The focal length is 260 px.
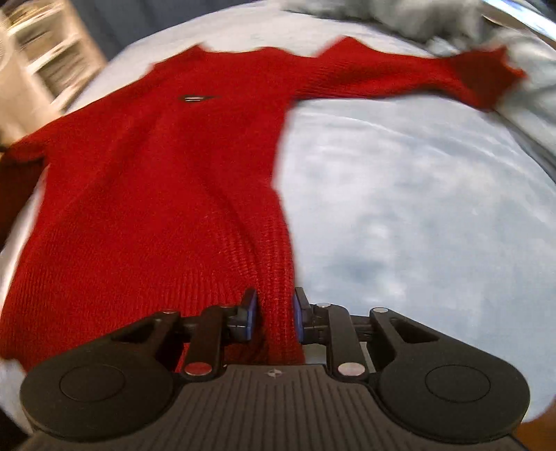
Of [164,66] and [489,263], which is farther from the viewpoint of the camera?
[164,66]

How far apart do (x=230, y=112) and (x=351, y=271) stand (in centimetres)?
22.6

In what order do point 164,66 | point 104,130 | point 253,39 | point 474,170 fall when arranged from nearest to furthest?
point 474,170, point 104,130, point 164,66, point 253,39

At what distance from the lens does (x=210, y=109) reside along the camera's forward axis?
0.953 ft

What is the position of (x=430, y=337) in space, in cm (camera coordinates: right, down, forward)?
(5.0, 3.4, 6.9)

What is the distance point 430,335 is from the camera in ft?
0.229

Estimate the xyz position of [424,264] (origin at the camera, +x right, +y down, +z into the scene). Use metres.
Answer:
(0.110, 0.025, 0.173)

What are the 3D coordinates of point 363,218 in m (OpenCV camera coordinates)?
(0.069, -0.011, 0.203)

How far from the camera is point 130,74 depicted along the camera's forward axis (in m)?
0.591

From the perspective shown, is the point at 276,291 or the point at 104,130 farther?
the point at 104,130

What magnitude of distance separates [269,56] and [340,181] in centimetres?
26.7

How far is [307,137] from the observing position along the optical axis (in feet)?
0.865

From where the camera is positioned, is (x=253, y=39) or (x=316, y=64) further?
(x=253, y=39)

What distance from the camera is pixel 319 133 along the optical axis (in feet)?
0.862

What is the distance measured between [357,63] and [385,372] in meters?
0.345

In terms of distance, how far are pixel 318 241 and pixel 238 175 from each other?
3.79 inches

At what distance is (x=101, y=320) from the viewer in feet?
0.501

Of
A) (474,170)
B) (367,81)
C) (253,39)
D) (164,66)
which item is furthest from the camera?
(253,39)

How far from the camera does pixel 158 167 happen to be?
10.14 inches

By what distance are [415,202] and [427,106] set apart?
0.530 ft

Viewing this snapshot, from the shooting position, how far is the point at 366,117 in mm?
265

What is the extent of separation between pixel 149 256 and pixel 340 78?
0.291 m

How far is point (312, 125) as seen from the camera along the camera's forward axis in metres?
0.272
